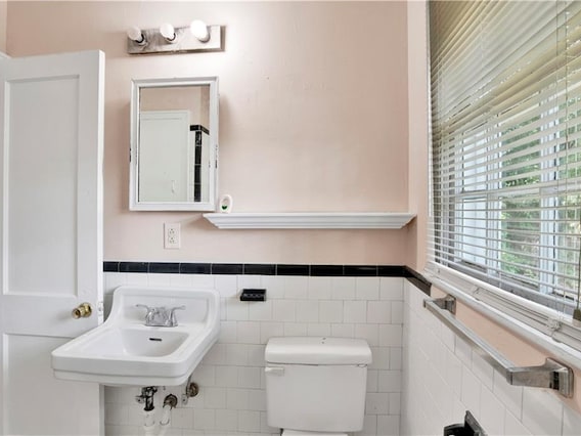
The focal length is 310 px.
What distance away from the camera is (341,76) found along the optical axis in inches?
58.3

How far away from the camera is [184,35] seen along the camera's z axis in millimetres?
1510

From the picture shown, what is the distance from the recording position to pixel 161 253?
155cm

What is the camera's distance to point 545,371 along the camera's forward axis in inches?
21.3

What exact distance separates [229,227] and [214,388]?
78cm

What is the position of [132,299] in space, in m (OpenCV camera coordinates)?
(-0.78, 0.40, 1.53)

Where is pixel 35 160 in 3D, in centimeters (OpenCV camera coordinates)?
(-122, -28, 147)

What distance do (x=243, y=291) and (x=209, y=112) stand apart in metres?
0.87

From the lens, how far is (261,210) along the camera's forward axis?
4.93 ft

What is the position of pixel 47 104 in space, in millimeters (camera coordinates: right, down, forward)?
(-1154, -537, 1463)

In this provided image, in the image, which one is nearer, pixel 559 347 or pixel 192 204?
pixel 559 347

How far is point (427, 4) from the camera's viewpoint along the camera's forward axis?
1175 mm

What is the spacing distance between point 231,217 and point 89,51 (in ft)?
3.28

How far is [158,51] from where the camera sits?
1528 mm

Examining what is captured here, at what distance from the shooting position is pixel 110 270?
1574 millimetres

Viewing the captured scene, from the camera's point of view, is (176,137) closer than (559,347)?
No

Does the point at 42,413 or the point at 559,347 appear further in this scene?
the point at 42,413

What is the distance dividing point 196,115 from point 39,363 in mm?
1416

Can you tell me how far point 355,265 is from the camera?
1.48m

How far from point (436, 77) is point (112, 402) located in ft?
6.78

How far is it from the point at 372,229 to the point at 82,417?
163 centimetres
